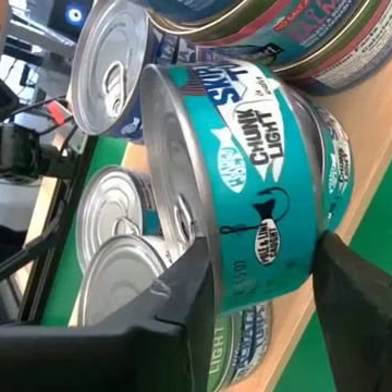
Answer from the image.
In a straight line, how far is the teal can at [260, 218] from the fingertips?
20 mm.
